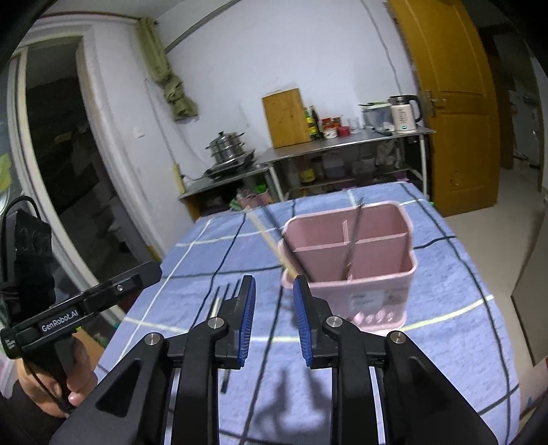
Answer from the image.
> How far off is pixel (x=357, y=60) from pixel (x=194, y=117)?
A: 0.31 m B: 1.43 m C: 0.15 m D: 0.67 m
B
> How far off is pixel (x=338, y=156) from pixel (x=271, y=182)?
A: 0.30 m B: 0.57 m
B
> How far off is pixel (x=367, y=165) from pixel (x=279, y=81)?
A: 0.41 m B: 1.39 m C: 0.92 m D: 0.62 m
C
> Please determine whether pixel (x=194, y=117) is closer to the camera than pixel (x=271, y=182).
A: Yes B: No
B
